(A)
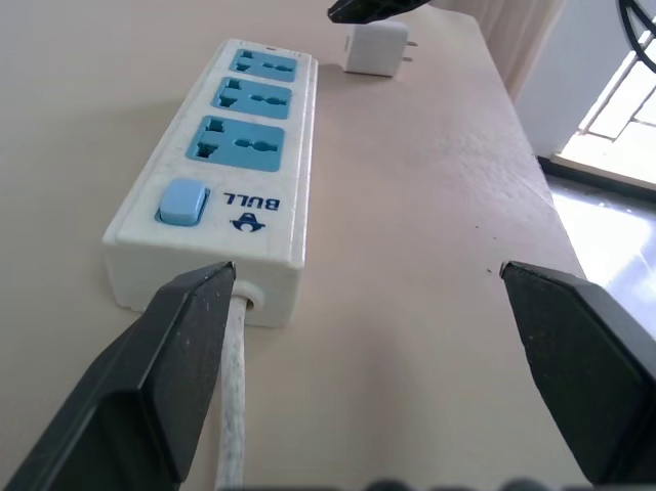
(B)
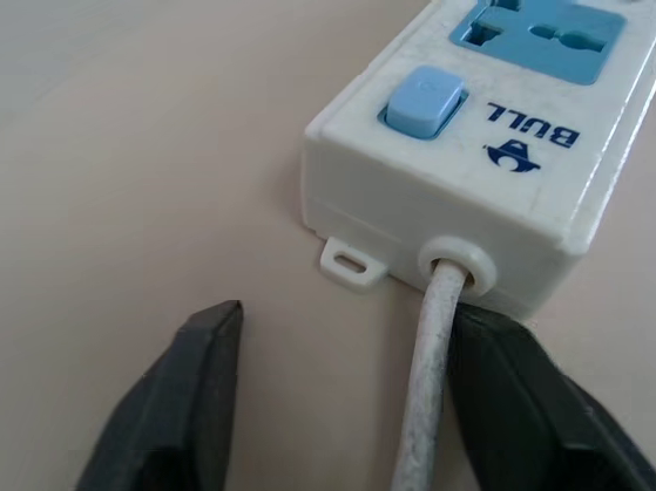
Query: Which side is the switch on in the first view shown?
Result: Left.
